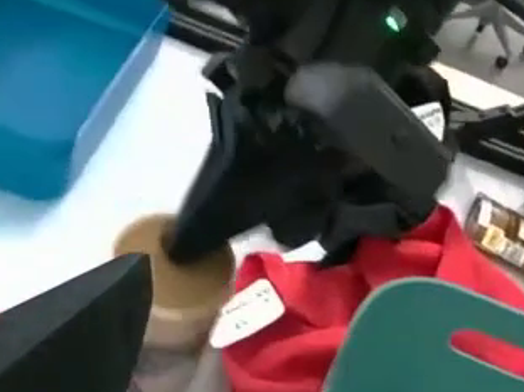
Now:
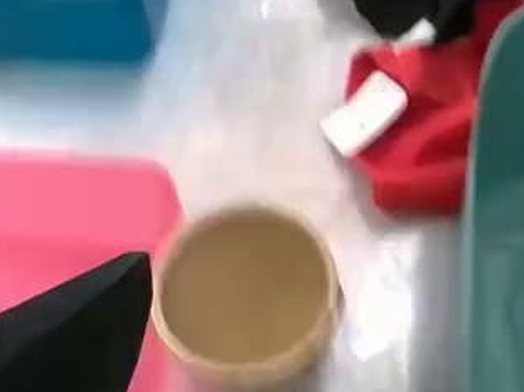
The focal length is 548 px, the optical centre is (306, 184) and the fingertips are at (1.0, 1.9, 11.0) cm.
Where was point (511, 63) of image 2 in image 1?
[379, 316]
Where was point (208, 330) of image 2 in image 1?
out of view
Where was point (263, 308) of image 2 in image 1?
out of view
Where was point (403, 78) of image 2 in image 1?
[285, 291]
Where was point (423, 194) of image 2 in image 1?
out of view
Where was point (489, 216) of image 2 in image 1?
out of view
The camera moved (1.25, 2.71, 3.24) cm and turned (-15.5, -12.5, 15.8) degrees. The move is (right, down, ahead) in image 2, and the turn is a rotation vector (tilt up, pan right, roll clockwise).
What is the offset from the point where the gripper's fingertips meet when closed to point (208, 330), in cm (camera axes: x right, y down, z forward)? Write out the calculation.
Match in image 1: out of view, so can't triangulate
Depth ~ 17.5 cm
Right of the camera = (x - centre x) * depth / focal length = (208 - 306) * 17.5 / 548 = -3.1 cm
Down from the camera = (y - centre y) * depth / focal length = (330 - 184) * 17.5 / 548 = 4.7 cm
Offset = (right, down, depth) - fingertips = (-3.1, 4.7, 17.5) - (1.0, 1.9, 11.0) = (-4.1, 2.8, 6.5) cm
Between the fingers? no
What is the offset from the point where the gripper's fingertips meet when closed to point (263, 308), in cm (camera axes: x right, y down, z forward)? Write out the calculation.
Match in image 1: out of view, so can't triangulate
Depth ~ 18.1 cm
Right of the camera = (x - centre x) * depth / focal length = (263 - 306) * 18.1 / 548 = -1.4 cm
Down from the camera = (y - centre y) * depth / focal length = (308 - 184) * 18.1 / 548 = 4.1 cm
Offset = (right, down, depth) - fingertips = (-1.4, 4.1, 18.1) - (1.0, 1.9, 11.0) = (-2.4, 2.2, 7.1) cm
Between the fingers? no
